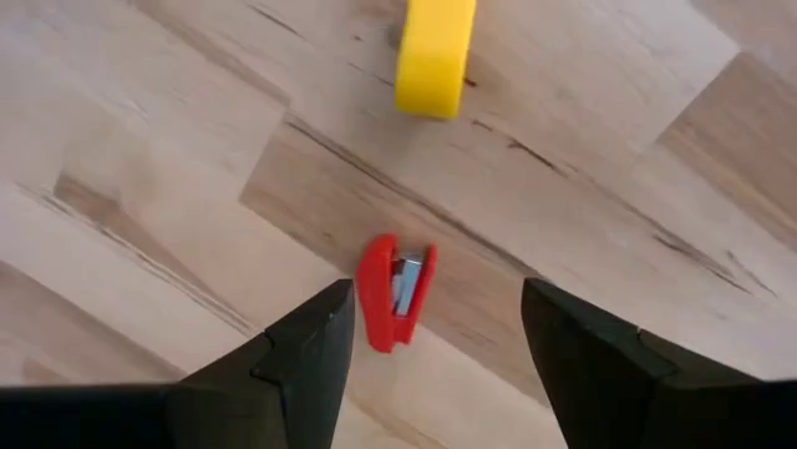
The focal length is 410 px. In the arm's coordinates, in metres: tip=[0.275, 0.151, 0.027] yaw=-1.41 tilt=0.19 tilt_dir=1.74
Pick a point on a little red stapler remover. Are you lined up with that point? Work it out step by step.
Little red stapler remover: pixel (395, 289)
Where the gripper would land: (454, 240)
Gap right in the picture ≈ -0.018 m
Gap up in the picture ≈ -0.012 m
Picture right, in the arm's axes = (cos(yaw), sin(yaw)) = (cos(-1.41), sin(-1.41)) = (0.160, -0.987)
Picture up, in the arm's axes = (-sin(yaw), cos(yaw)) = (0.987, 0.160)
Move = gap right × picture right + gap up × picture up = -0.018 × (0.160, -0.987) + (-0.012) × (0.987, 0.160) = (-0.015, 0.016) m
New position = tip + move = (0.275, 0.151) + (-0.015, 0.016) = (0.260, 0.167) m
Length of the move = √((-0.015)² + 0.016²) = 0.022 m
Lined up (within 0.02 m)? 0.022 ≥ 0.02, so no
